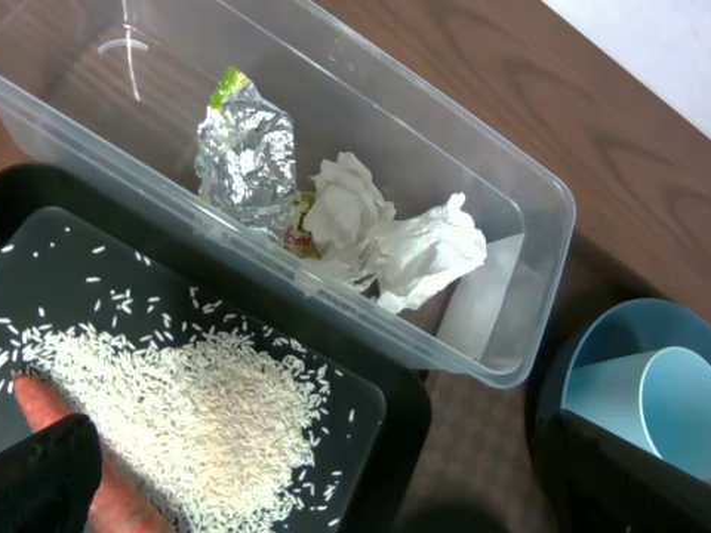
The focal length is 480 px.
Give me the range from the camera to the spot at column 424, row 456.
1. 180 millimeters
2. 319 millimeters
2.
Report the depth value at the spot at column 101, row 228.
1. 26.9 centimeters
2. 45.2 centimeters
1.
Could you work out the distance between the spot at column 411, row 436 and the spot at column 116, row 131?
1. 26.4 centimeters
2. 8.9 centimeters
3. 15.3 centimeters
1.
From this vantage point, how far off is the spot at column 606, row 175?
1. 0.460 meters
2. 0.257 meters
1.
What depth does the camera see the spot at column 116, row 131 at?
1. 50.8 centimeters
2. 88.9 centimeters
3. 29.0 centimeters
3.
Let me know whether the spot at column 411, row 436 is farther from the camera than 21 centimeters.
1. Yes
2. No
1.
